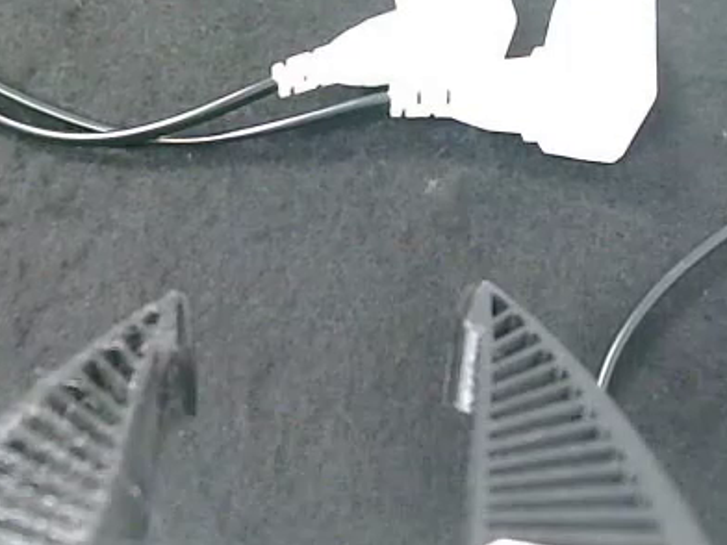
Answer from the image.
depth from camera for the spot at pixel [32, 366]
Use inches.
7.5 in
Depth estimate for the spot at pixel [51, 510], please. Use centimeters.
8.7 cm
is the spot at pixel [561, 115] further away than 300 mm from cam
no
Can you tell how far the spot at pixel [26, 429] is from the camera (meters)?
0.096 m
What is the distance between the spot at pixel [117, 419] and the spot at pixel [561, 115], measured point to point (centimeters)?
13.8 cm
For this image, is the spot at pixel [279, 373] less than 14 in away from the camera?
yes
